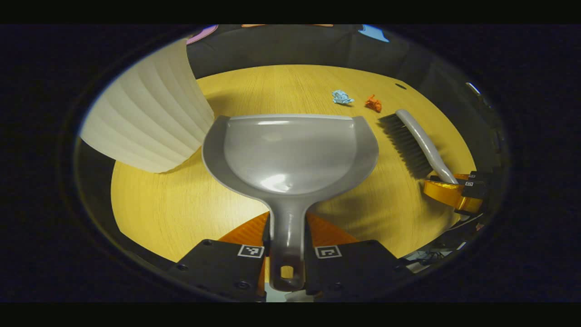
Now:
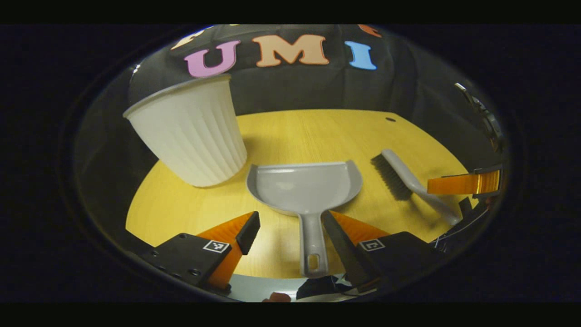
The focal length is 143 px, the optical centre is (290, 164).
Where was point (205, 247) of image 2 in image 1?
on the gripper
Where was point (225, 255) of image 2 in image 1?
on the gripper
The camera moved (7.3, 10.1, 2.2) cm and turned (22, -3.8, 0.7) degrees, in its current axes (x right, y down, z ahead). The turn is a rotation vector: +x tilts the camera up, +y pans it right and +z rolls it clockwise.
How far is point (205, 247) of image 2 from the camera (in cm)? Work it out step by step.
Match in image 1: it moves with the camera, so can't triangulate
Depth by eye ≈ 6.2 cm
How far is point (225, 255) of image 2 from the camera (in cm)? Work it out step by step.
Match in image 1: it moves with the camera, so can't triangulate
Depth by eye ≈ 6.1 cm
